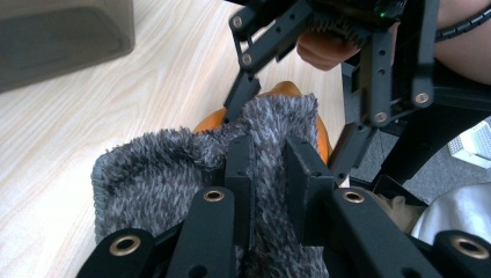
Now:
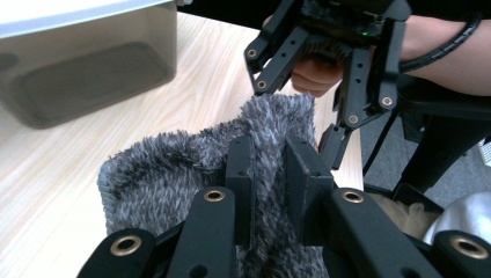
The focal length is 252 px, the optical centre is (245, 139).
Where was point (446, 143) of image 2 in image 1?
[429, 133]
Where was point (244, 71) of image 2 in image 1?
[220, 45]
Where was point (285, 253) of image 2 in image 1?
moved
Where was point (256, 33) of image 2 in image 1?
[232, 5]
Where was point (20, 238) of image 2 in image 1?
out of view
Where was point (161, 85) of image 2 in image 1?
[115, 58]
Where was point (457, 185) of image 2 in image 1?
[427, 176]
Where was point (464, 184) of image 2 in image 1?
[433, 175]
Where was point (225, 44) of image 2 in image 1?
[196, 16]
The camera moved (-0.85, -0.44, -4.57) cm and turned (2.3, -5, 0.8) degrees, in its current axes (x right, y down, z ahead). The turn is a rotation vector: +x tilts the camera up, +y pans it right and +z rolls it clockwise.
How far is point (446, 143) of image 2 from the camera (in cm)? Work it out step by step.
In image 1: (429, 133)
Lens distortion: small
With the camera's turn undone = (429, 133) rotated by (-2.3, 5, -0.8) degrees = (465, 140)
Shift in x = 465 - 446 = 19 px
Pixels from centre = 465 - 245 = 220 px
Depth = (focal length * move right - pixels from centre * move ahead) / shift = (252 * (-0.85) - 220 * (-4.57)) / 19 = (-214.2 - (-1005.4)) / 19 = 791.2 / 19 = 41.6 cm
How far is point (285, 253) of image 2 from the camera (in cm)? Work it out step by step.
In image 1: it moved, so can't triangulate
Depth: about 8.9 cm
